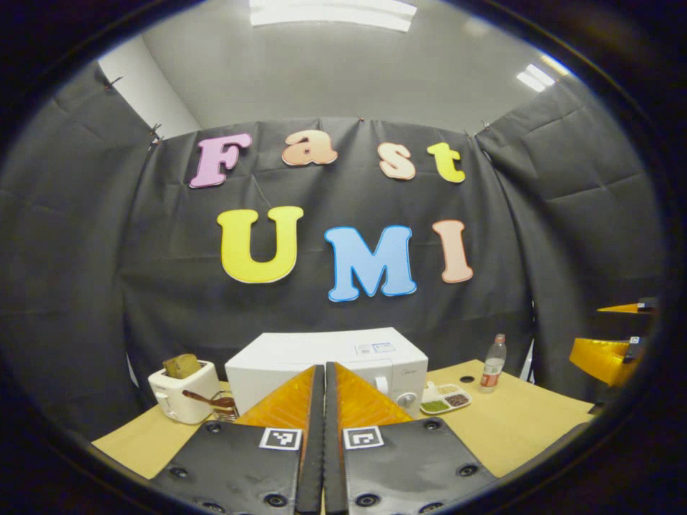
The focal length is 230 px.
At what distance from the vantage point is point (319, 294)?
0.846 meters

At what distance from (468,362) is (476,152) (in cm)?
135.6

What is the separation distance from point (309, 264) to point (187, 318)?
556 millimetres

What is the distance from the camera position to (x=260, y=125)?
1013mm

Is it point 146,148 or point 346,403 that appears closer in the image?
point 346,403

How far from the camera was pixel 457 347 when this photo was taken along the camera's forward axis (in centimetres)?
86.2

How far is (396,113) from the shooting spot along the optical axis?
7.017ft

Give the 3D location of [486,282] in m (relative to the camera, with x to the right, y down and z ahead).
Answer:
(0.698, 0.129, 0.951)

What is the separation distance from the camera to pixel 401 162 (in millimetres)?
1052

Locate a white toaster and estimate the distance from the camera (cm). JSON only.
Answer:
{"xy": [192, 410], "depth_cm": 37.1}

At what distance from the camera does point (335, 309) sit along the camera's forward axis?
844 millimetres

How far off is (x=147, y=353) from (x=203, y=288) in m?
0.462

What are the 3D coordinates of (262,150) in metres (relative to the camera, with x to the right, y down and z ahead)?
(-0.384, -0.607, 0.967)

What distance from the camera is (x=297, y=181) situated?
3.077 ft

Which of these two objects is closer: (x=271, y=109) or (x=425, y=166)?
(x=425, y=166)

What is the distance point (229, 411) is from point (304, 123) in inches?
57.14

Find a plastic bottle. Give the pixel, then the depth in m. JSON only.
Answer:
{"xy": [493, 363], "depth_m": 0.512}

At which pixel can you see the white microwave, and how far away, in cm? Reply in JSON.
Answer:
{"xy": [323, 349], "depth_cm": 51.2}

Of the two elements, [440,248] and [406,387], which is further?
[440,248]

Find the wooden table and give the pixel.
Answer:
[509, 428]

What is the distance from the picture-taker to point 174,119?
1.473 meters
